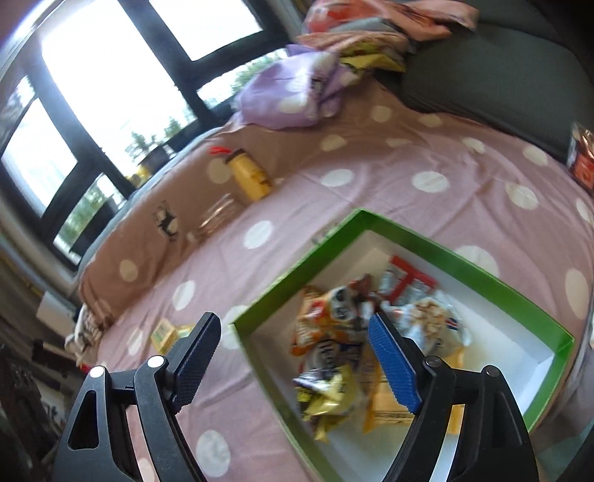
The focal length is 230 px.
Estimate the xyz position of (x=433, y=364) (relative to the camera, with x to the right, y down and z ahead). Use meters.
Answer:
(0.049, 0.040, 0.064)

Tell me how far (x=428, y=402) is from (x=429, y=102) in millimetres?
721

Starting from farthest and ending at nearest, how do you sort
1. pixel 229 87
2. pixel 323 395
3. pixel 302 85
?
1. pixel 229 87
2. pixel 302 85
3. pixel 323 395

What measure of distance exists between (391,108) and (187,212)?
0.661 meters

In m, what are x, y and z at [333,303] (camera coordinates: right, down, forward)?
(0.034, 0.044, 0.197)

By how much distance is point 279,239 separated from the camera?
40.3 centimetres

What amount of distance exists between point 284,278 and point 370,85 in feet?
2.131

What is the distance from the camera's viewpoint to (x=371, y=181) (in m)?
0.393

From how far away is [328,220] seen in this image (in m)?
0.372

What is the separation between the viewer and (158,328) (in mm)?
388

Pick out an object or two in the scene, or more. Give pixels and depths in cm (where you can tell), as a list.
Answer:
- heaped snack bags [334,334]: 20.0 cm
- red packet [583,159]

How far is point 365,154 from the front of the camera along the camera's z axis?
472 mm

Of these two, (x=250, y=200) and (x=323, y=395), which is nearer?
(x=323, y=395)

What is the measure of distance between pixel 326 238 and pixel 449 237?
17.1 cm

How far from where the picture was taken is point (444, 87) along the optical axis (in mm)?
396

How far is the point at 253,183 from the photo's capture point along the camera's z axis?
52.9 centimetres

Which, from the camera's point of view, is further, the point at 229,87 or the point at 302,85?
the point at 229,87

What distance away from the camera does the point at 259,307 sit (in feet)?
0.798
